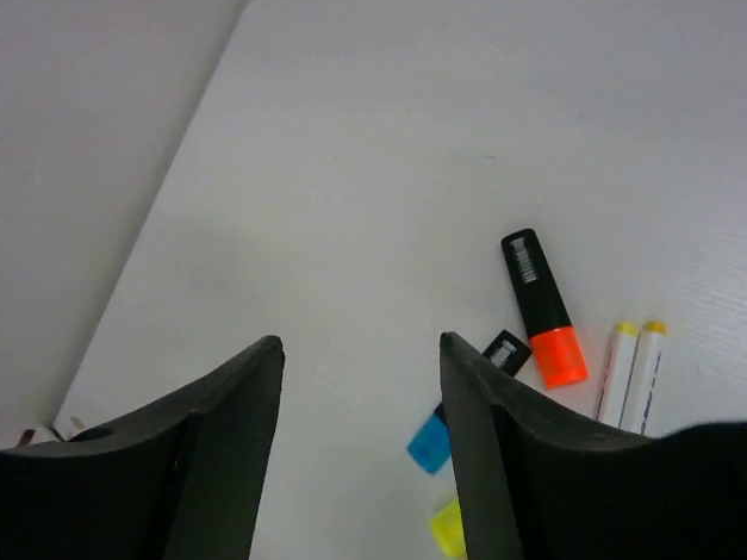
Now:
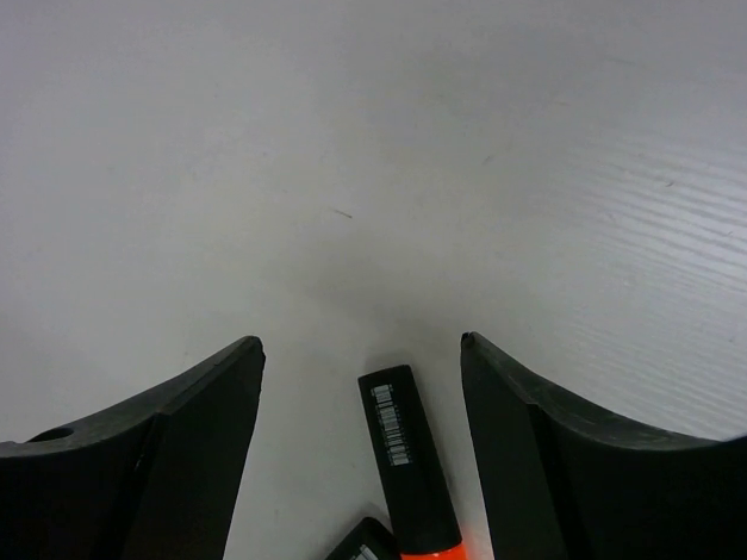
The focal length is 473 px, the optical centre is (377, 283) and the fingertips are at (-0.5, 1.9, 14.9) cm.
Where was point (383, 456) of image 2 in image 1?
[518, 280]
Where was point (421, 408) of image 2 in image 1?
[542, 252]
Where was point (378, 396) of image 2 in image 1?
[515, 245]
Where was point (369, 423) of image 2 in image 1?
[509, 263]
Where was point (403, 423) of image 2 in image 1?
[532, 258]
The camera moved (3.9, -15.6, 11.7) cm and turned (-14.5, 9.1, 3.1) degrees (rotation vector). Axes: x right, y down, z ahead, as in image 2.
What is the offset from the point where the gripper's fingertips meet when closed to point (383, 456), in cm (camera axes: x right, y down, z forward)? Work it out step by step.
Match in image 1: (518, 280)
Lens distortion: small
Without the rotation = (518, 280) rotated by (14.5, -9.1, -3.1) degrees = (439, 154)
Disparity in y = 154 - 456 = -302 px
Pixels from centre = 154 - 283 = -129 px
Depth = (focal length * move down - pixels from centre * move ahead) / disparity = (473 * (-15.6) - (-129) * 11.7) / (-302) = (-7378.8 - (-1509.3)) / (-302) = -5869.5 / (-302) = 19.4 cm
Right of the camera = (x - centre x) * depth / focal length = (383 - 377) * 19.4 / 473 = 0.2 cm
Down from the camera = (y - centre y) * depth / focal length = (456 - 283) * 19.4 / 473 = 7.1 cm
From the fingertips = (right, down, depth) - fingertips = (0.2, 7.1, 19.4) - (-0.5, 1.9, 14.9) = (0.7, 5.2, 4.5) cm
Between the fingers? no
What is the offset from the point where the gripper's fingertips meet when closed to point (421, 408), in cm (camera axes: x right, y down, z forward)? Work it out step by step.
Match in image 1: (542, 252)
Lens distortion: small
Without the rotation = (542, 252) rotated by (14.5, -9.1, -3.1) degrees = (462, 124)
Disparity in y = 124 - 408 = -284 px
Pixels from centre = 124 - 283 = -159 px
Depth = (focal length * move down - pixels from centre * move ahead) / disparity = (473 * (-15.6) - (-159) * 11.7) / (-284) = (-7378.8 - (-1860.3)) / (-284) = -5518.5 / (-284) = 19.4 cm
Right of the camera = (x - centre x) * depth / focal length = (421 - 377) * 19.4 / 473 = 1.8 cm
Down from the camera = (y - centre y) * depth / focal length = (408 - 283) * 19.4 / 473 = 5.1 cm
From the fingertips = (right, down, depth) - fingertips = (1.8, 5.1, 19.4) - (-0.5, 1.9, 14.9) = (2.3, 3.2, 4.5) cm
Between the fingers? no
